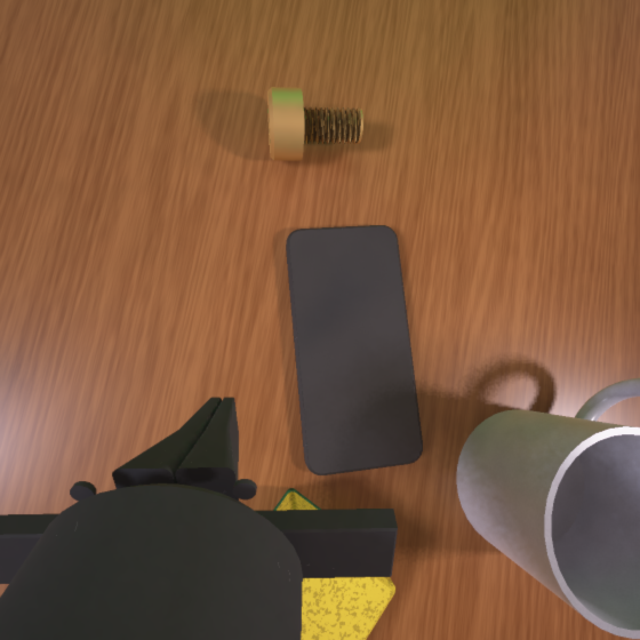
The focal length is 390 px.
### How far are the fingers' ends from the phone?
Options: 10 centimetres | 19 centimetres | 70 centimetres | 37 centimetres
10 centimetres

### Is the target, the bolt, left or right of where the fingers are?
Options: left | right
right

### Find: distance between gripper tips and the mug.
Options: 46 centimetres | 193 centimetres | 23 centimetres | 95 centimetres
23 centimetres

### Which way must you shift to be aligned with the surface at (434,295): left or right?
Options: left | right
right

